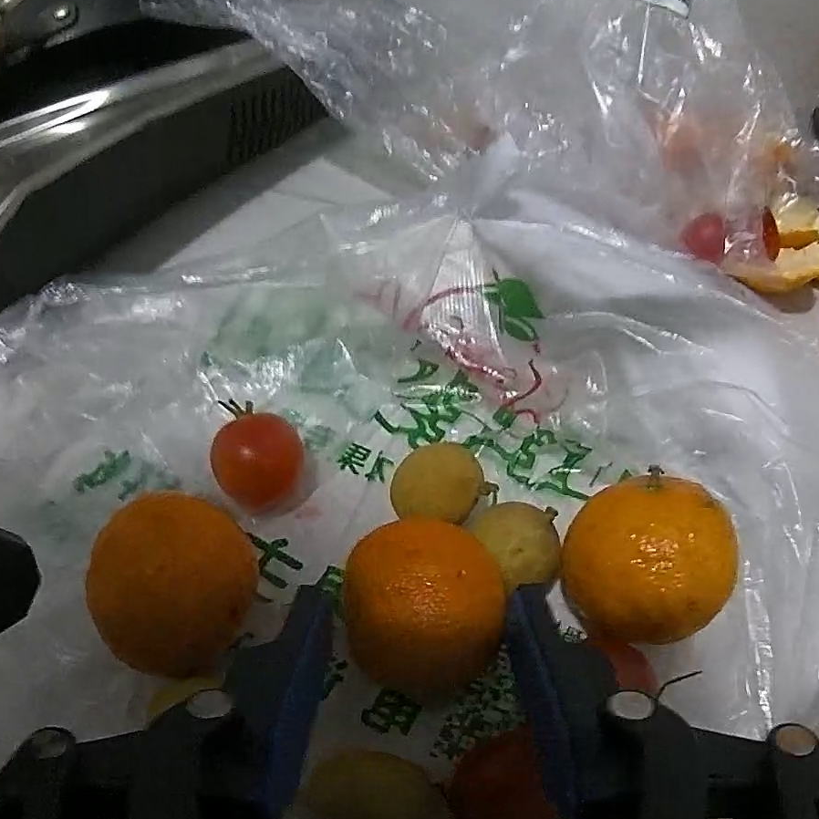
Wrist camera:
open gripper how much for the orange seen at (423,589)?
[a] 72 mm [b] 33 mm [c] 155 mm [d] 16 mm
b
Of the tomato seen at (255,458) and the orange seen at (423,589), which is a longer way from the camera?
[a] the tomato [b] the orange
a
